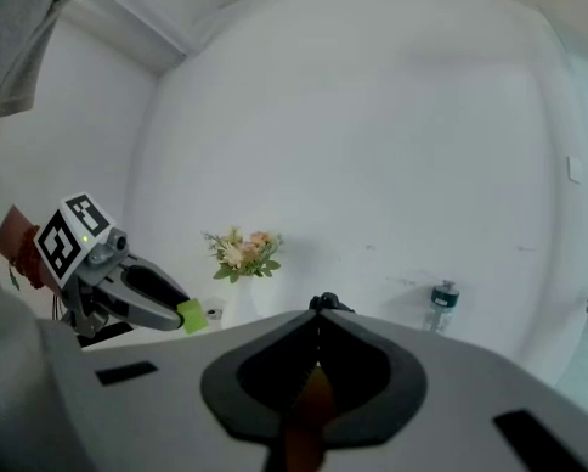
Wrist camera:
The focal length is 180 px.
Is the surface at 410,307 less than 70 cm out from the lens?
yes

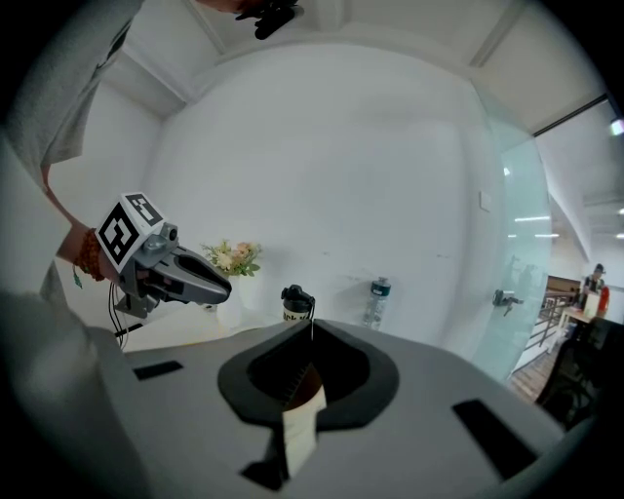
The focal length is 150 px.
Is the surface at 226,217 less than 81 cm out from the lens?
yes

